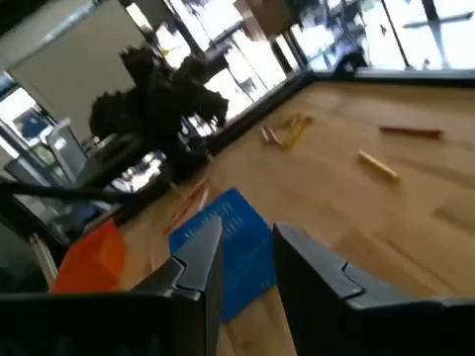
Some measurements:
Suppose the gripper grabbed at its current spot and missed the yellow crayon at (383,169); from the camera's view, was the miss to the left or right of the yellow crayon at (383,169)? left
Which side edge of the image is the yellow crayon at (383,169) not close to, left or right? left
